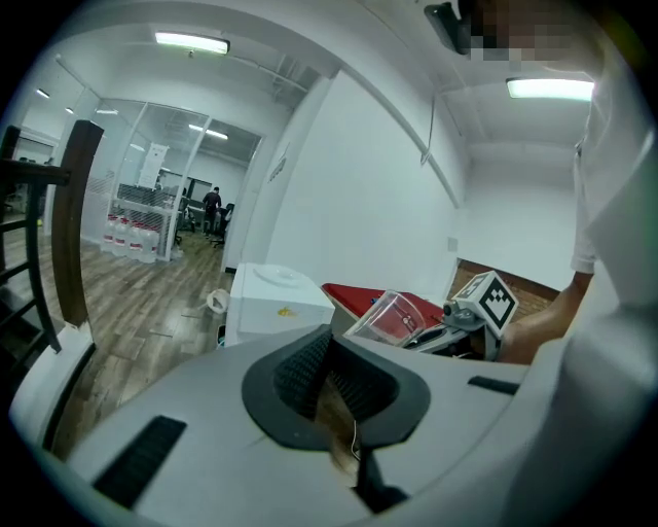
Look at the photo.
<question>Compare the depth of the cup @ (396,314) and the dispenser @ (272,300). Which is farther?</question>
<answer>the dispenser</answer>
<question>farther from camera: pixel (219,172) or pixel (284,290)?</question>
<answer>pixel (219,172)</answer>
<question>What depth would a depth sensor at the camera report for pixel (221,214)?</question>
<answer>3.6 m</answer>
